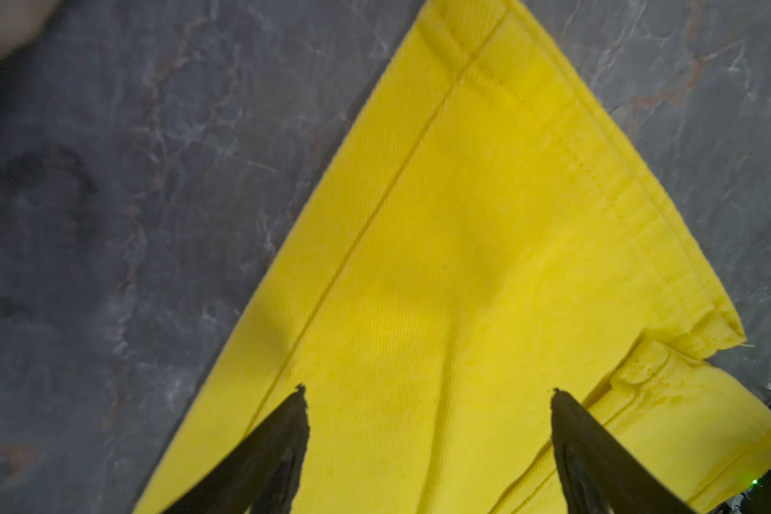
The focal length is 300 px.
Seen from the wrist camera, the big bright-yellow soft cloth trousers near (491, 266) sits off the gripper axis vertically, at 1.1 inches up.
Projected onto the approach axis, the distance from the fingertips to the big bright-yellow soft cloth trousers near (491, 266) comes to 1.4 inches.
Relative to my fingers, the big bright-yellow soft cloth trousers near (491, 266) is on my right.
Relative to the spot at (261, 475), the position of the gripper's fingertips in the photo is higher.
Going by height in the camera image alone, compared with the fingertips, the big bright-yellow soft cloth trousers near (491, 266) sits higher.
